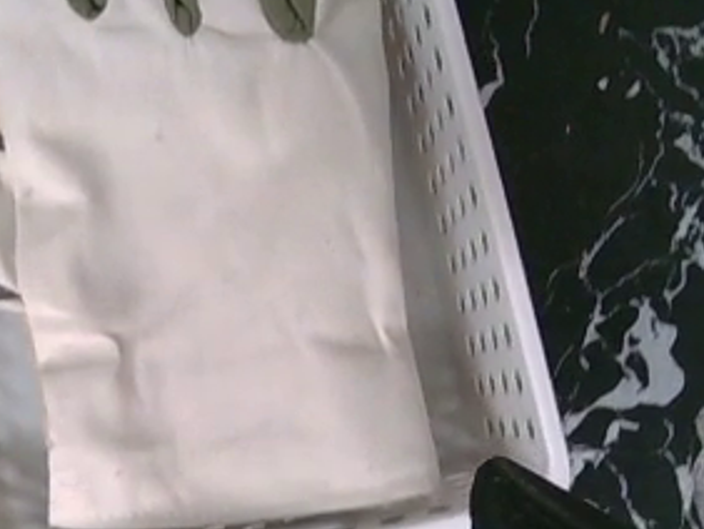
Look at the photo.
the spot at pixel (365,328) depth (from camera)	317 millimeters.
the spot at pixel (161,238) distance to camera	328 millimeters.
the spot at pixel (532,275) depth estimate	387 millimeters.
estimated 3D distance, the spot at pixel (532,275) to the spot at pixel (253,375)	126 millimeters.
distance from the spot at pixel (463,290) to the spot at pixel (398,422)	64 millimeters.
